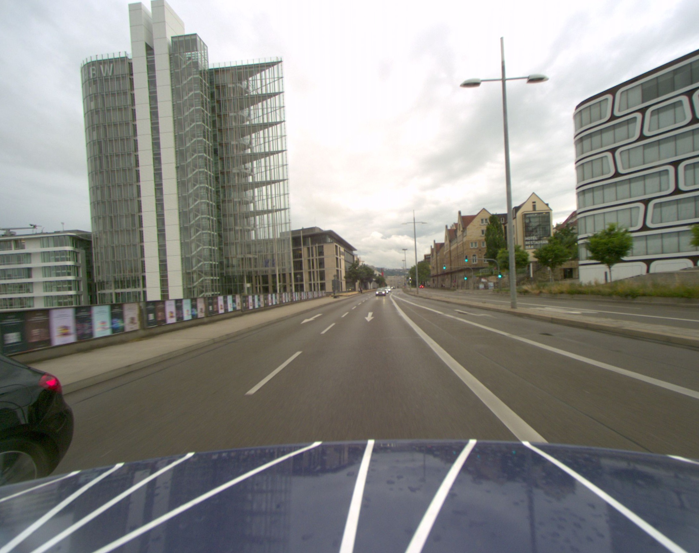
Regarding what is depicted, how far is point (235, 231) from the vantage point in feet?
263

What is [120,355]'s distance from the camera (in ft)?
27.0

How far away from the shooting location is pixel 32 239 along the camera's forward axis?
8338 centimetres

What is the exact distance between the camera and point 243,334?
1165cm

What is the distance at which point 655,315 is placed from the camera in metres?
13.0

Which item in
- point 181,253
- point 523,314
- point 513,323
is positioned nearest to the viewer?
point 513,323

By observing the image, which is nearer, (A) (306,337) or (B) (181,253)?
(A) (306,337)

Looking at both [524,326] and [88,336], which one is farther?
[524,326]

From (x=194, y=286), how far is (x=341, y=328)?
73.6 metres

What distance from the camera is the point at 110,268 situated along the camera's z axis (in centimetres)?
7936

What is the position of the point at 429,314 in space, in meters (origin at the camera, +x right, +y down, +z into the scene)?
(4.75, 2.21, 17.07)

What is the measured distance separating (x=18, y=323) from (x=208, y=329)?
6.39 m

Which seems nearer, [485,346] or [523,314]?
[485,346]

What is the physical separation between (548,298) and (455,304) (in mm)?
13418

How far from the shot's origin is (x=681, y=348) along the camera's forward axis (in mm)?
6285

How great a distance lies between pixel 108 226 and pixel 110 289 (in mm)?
15161

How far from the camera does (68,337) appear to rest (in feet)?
25.6

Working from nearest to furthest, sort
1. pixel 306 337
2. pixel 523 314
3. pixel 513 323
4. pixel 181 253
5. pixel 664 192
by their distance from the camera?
1. pixel 306 337
2. pixel 513 323
3. pixel 523 314
4. pixel 664 192
5. pixel 181 253

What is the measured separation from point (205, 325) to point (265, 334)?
390cm

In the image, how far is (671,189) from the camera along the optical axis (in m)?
31.3

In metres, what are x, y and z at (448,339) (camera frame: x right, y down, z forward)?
(3.14, 1.97, 9.13)

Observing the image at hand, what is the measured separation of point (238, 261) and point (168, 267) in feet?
50.9

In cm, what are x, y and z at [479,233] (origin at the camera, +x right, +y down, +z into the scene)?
(3336, -1084, 7489)
